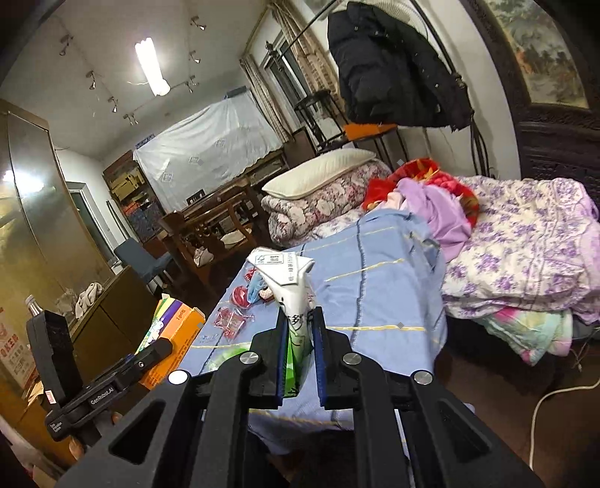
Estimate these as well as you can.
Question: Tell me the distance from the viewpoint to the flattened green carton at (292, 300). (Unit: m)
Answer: 0.096 meters

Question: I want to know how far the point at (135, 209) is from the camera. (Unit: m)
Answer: 2.802 meters

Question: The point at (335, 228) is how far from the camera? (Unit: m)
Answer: 1.072 meters

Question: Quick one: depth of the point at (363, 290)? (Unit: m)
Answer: 0.388 meters

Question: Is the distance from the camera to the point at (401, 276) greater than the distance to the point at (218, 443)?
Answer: yes

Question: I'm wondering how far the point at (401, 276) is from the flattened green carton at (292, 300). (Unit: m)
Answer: 0.331 meters

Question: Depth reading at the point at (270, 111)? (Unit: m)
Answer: 2.848 meters

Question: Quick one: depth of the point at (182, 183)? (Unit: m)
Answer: 2.919 meters

